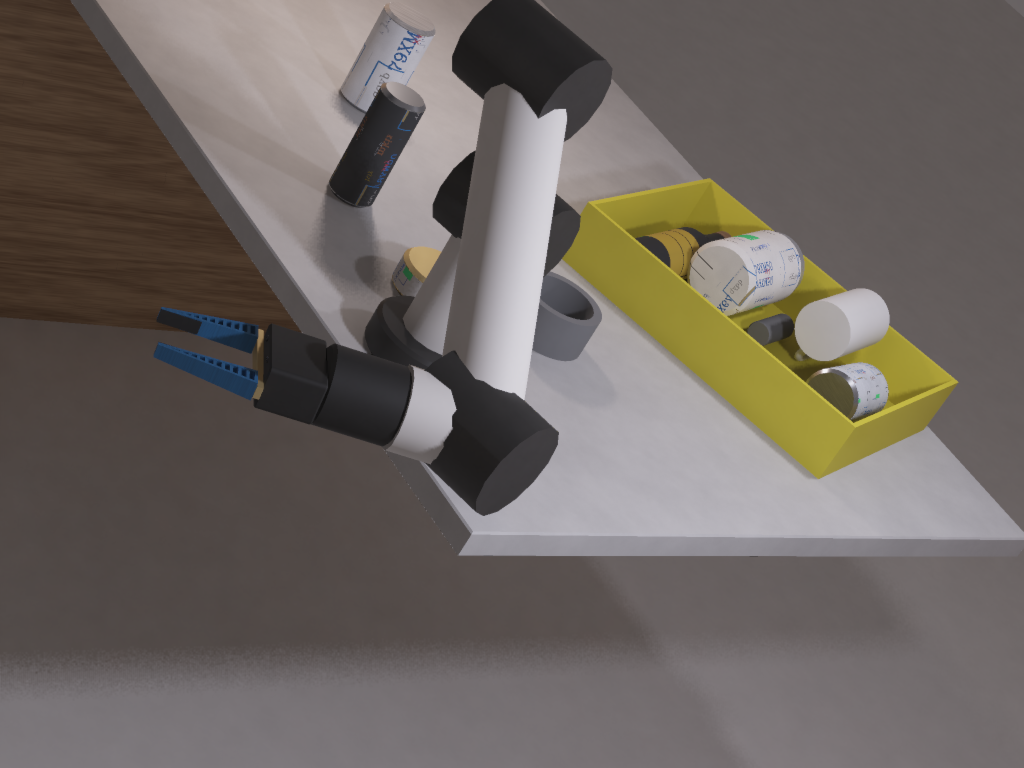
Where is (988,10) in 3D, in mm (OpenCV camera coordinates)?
(1550, -1215, 7603)

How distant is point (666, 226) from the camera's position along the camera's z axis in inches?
112.81

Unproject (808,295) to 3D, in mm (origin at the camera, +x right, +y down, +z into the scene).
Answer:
(359, -107, 2833)

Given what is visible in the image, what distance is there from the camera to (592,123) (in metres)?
3.05

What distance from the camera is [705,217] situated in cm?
289.0

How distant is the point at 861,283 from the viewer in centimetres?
507.4

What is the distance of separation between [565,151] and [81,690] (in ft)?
2.91

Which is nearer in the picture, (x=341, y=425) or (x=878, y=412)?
(x=341, y=425)

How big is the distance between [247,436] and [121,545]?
398 mm

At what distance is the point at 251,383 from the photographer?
6.128 feet

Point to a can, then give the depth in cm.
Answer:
(852, 389), 257.5 cm

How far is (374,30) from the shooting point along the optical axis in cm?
268.4

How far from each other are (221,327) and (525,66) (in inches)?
13.72

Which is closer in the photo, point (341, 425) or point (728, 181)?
point (341, 425)

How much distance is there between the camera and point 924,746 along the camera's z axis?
11.884 ft

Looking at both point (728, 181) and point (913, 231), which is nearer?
point (728, 181)

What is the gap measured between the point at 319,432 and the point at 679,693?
655mm

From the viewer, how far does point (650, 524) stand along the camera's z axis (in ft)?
7.46
